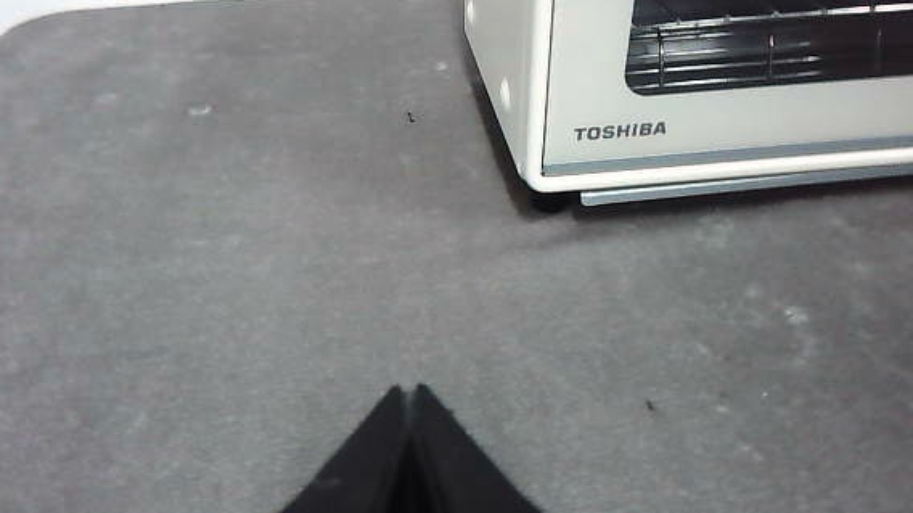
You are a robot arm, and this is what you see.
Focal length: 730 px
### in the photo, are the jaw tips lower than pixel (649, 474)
No.

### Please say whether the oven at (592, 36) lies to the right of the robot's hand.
Yes.

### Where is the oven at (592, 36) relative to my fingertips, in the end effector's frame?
Right: 74 millimeters / up: 40 millimeters / forward: 207 millimeters.

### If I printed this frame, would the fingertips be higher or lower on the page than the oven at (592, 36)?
Lower.

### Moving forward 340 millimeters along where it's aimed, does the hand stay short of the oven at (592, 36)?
No.

